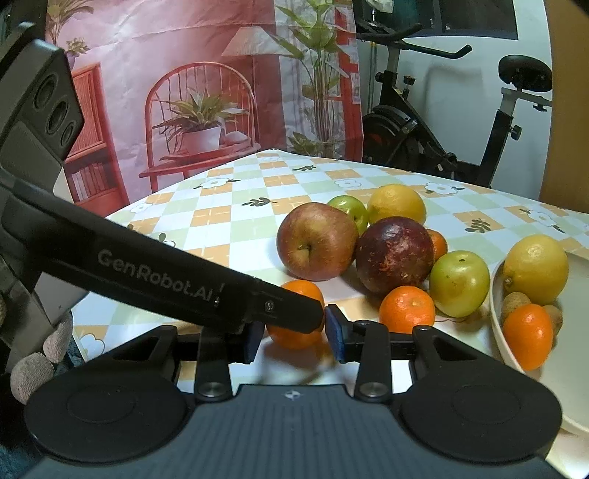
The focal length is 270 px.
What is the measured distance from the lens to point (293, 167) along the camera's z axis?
0.528 meters

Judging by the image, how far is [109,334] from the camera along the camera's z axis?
7.10 inches

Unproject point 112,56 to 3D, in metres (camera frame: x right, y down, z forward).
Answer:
(-0.591, -0.610, 0.597)

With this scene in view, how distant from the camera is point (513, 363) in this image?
0.336ft

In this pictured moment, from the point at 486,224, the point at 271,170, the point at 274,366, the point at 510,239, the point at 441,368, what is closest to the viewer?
the point at 441,368

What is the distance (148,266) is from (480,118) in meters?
1.387

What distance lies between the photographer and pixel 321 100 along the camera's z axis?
1.038 metres

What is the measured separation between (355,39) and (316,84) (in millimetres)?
314

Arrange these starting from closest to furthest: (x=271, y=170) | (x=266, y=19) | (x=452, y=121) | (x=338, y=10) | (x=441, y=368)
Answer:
(x=441, y=368) < (x=271, y=170) < (x=266, y=19) < (x=338, y=10) < (x=452, y=121)

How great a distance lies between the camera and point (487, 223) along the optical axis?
0.284 m

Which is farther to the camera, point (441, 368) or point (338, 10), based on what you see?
point (338, 10)

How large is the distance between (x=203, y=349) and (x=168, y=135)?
0.944 m

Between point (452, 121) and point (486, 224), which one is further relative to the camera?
point (452, 121)

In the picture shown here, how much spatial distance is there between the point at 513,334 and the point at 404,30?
0.983 m

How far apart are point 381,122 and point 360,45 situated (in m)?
0.587

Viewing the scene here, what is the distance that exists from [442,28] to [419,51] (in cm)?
30.7

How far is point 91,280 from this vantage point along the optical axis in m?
0.051

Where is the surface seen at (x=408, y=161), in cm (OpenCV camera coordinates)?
(51.2, -36.2, 111.4)

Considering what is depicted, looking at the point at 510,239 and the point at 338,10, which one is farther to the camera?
the point at 338,10

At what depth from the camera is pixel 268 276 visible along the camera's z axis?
238 mm

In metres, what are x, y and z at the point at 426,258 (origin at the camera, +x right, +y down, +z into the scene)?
(0.092, 0.011, 0.174)

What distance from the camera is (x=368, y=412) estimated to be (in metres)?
0.050

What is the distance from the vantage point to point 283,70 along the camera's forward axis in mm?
911
